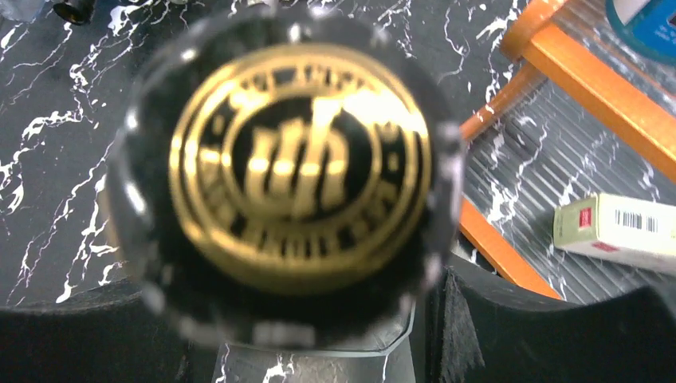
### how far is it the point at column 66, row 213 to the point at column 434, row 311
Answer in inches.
14.7 inches.

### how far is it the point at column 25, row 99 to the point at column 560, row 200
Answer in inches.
21.3 inches.

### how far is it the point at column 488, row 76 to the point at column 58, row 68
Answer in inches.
17.8 inches.

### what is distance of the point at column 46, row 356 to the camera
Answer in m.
0.048 metres.

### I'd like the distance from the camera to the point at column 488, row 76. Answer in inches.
13.1 inches.

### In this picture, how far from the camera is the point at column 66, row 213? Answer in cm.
32.8 centimetres.

